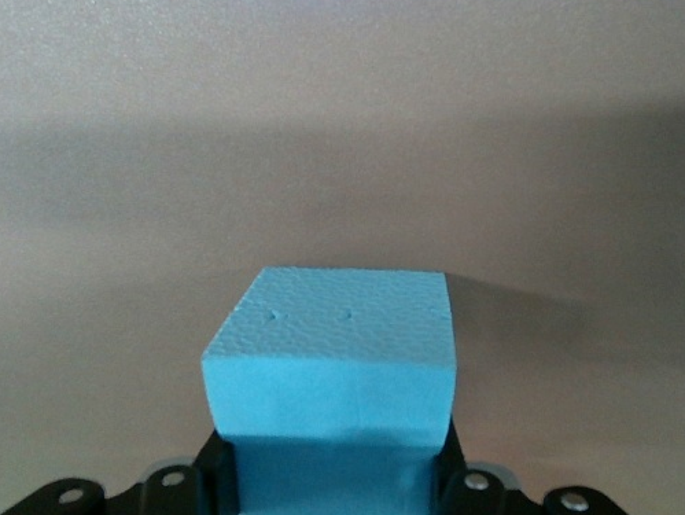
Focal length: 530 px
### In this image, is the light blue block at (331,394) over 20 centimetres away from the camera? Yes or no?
No.

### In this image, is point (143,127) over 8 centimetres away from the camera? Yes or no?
Yes.

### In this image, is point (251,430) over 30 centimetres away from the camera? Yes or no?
No.

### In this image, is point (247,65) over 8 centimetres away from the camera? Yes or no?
Yes.

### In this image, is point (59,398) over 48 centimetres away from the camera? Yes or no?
No.

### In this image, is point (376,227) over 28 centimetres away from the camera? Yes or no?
No.

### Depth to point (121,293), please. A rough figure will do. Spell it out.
Nineteen centimetres.

